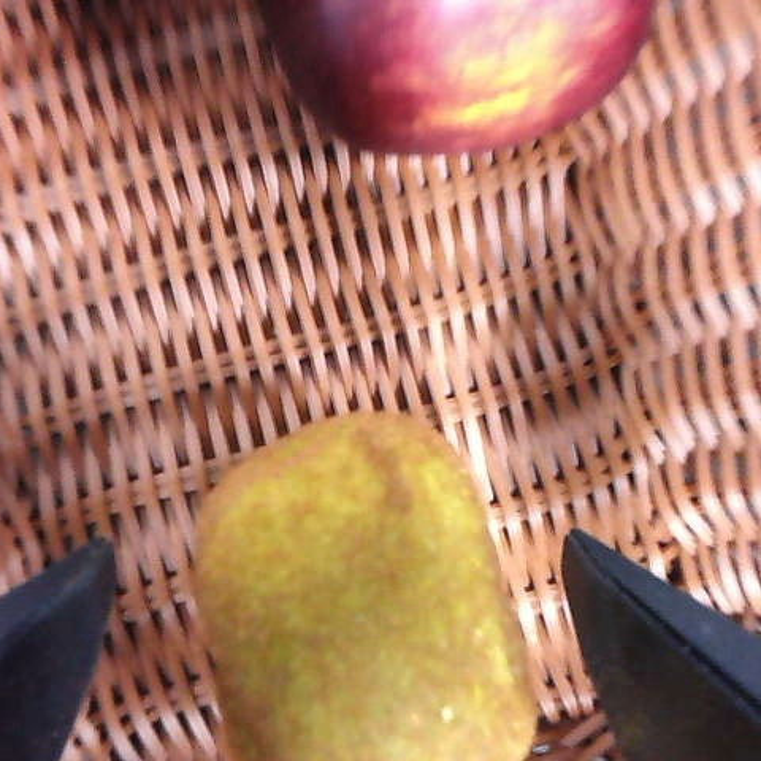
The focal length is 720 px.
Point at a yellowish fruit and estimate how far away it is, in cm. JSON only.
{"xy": [362, 620], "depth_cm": 10.7}
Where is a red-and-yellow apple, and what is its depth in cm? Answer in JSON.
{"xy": [457, 54], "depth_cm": 10.5}
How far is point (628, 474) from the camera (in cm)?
15.9
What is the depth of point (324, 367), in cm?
15.3
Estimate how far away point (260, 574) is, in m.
0.11
